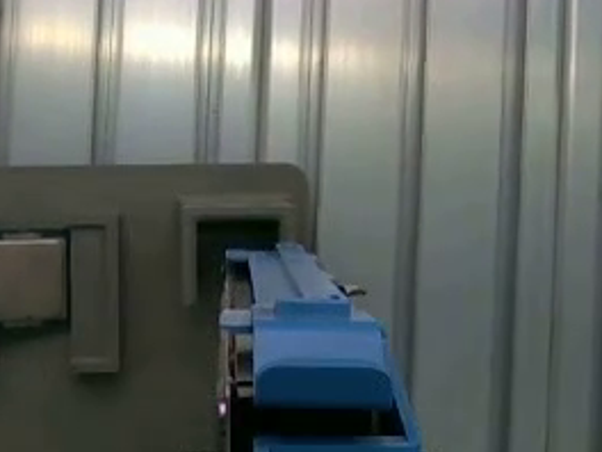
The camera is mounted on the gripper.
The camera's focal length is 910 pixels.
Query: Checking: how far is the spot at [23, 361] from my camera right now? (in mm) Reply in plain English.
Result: The spot at [23, 361] is at a depth of 337 mm.
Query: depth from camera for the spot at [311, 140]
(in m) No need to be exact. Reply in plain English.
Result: Seen from the camera, the spot at [311, 140] lies at a depth of 0.36 m.
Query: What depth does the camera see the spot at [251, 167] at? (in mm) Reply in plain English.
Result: Measured from the camera, the spot at [251, 167] is 344 mm away.
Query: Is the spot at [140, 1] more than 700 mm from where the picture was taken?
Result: no
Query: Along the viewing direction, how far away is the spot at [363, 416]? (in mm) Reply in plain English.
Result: The depth of the spot at [363, 416] is 125 mm.
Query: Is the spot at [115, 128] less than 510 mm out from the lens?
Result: yes
